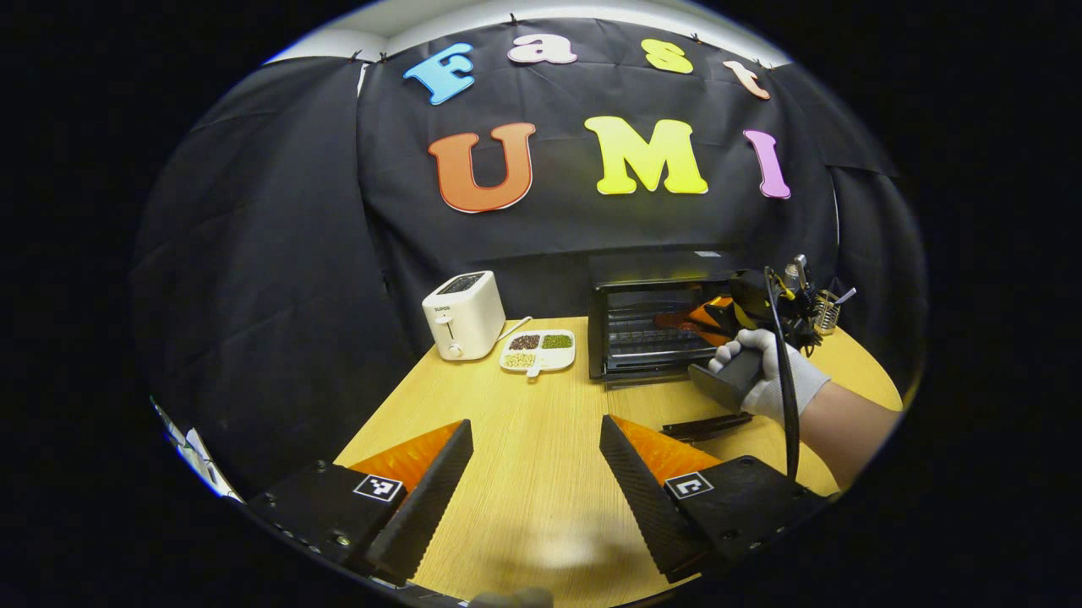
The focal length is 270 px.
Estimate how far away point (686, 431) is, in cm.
27.8
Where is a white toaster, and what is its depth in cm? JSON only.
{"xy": [463, 306], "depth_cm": 49.8}
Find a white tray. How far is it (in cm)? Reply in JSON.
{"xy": [550, 357], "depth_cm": 51.9}
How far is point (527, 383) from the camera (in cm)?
47.0
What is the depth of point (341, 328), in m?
0.59
